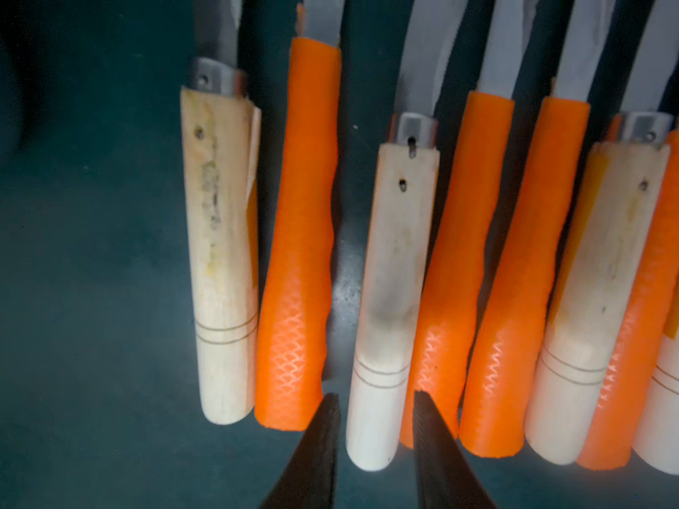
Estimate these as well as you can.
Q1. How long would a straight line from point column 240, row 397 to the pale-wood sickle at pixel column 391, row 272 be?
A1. 8.5 cm

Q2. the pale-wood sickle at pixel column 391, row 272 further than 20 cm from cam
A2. no

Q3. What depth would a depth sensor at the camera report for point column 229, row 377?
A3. 12.5 cm

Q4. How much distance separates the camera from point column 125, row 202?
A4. 12.5 cm

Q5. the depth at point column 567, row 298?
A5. 10.1 cm

